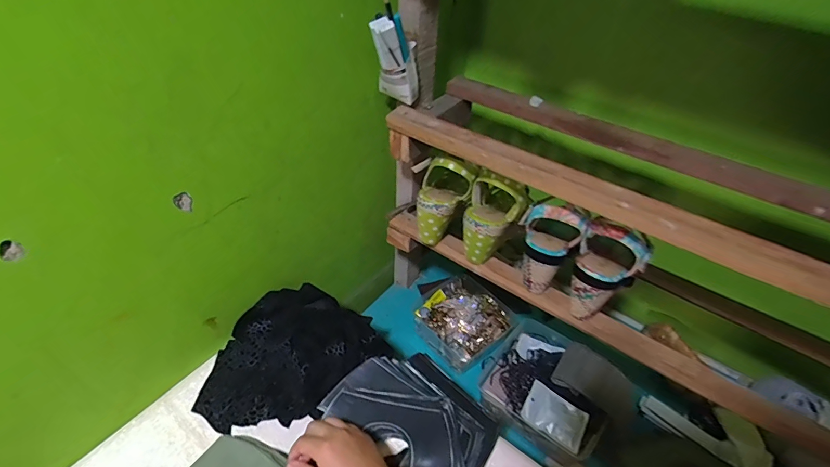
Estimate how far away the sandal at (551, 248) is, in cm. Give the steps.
Endpoints: (582, 208), (523, 284)
Actual span ≈ 13.5 cm
Span in the image = √((582 − 523)² + (284 − 208)²) = 96 px
Focal length ≈ 410 px
Depth = focal length × actual span / span in the image = 410 × 13.5 / 96 = 57.7 cm
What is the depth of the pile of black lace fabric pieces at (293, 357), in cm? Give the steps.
Endpoints: (210, 426), (355, 311)
Actual span ≈ 26.9 cm
Span in the image = √((355 − 210)² + (426 − 311)²) = 185 px
Depth = focal length × actual span / span in the image = 410 × 26.9 / 185 = 59.6 cm
